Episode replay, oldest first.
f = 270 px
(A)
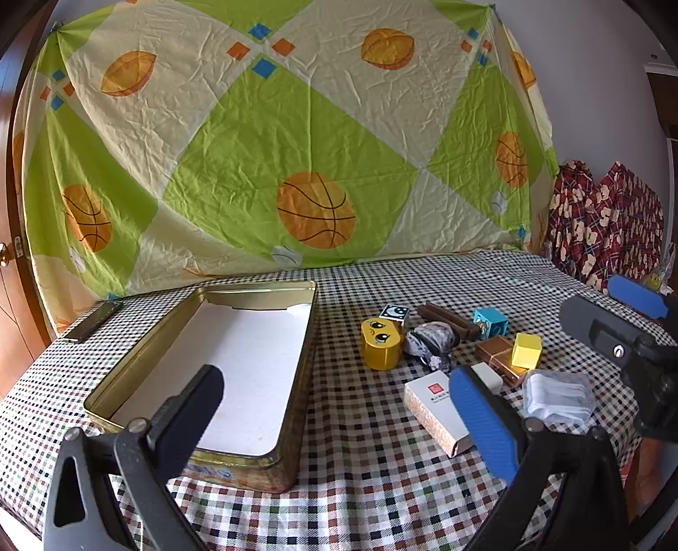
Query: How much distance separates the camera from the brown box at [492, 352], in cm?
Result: That's 25.7 centimeters.
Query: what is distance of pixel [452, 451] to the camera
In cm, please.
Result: 15.7 centimeters.
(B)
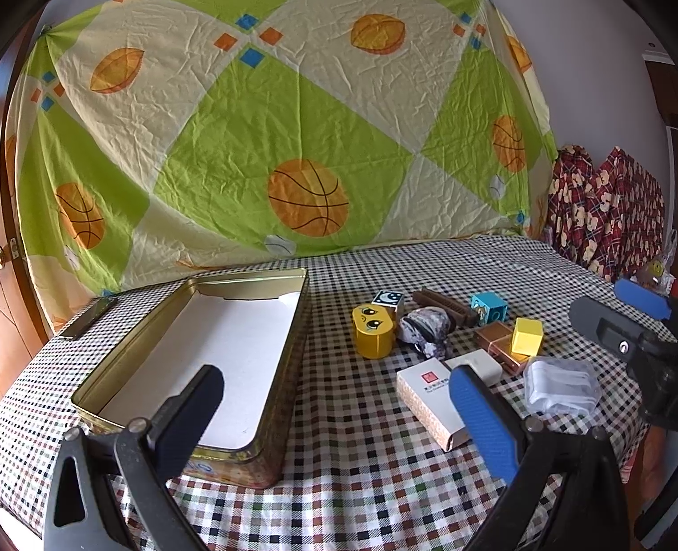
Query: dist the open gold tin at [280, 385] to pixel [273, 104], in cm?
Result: About 47.1 centimeters, straight-line.
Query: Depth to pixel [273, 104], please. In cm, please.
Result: The camera is 42.2 centimeters from pixel [273, 104].
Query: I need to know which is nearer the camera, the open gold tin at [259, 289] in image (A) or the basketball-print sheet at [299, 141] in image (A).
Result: The open gold tin.
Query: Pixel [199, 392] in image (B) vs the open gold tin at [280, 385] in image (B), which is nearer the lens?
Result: Pixel [199, 392] in image (B) is nearer the lens.
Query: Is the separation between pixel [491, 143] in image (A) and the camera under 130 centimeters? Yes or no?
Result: yes
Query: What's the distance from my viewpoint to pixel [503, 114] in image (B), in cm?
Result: It's roughly 52.8 centimeters from the lens.
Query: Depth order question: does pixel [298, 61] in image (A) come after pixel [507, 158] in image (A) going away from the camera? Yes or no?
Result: no
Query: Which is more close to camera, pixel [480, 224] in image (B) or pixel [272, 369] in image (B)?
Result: Pixel [272, 369] in image (B) is nearer.
